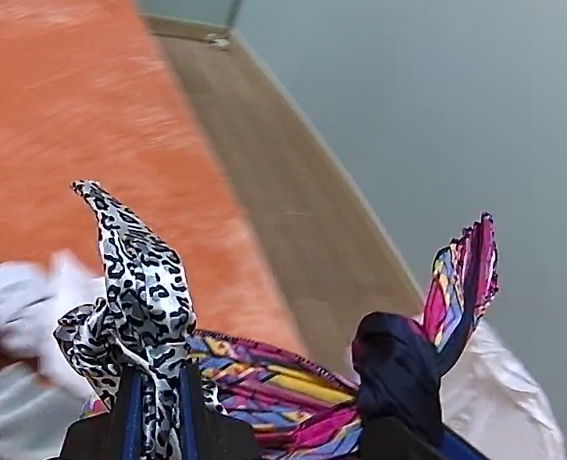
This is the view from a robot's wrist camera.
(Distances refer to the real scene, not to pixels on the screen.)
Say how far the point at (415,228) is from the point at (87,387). Approx. 3.8 ft.
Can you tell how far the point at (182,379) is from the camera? Approx. 0.4 ft.
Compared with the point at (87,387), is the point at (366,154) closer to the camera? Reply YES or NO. NO.
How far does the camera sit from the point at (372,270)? Approx. 4.5 ft.
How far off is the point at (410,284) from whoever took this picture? Approx. 4.3 ft.
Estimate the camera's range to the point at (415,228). Approx. 4.3 ft.
